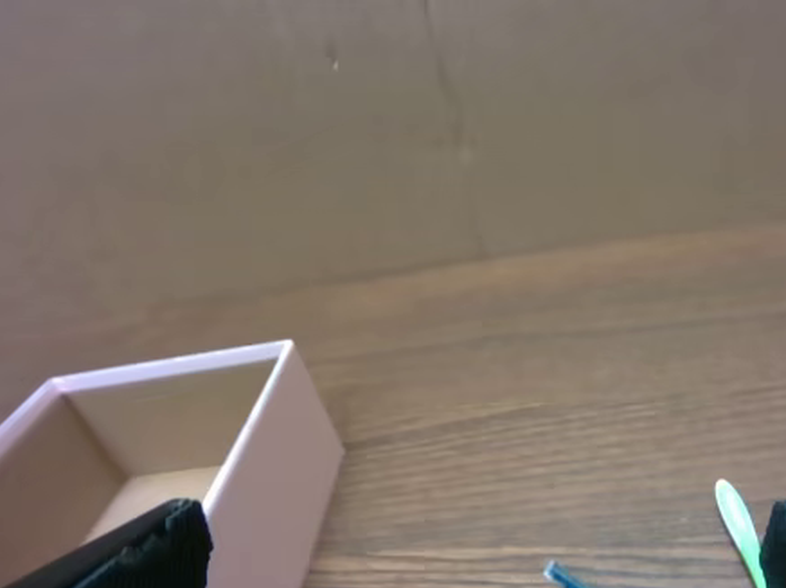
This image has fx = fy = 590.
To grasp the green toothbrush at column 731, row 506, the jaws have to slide right.
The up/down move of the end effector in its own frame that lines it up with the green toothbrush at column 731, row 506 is 0.16 metres down.
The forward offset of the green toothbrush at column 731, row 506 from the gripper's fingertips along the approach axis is 0.18 metres.
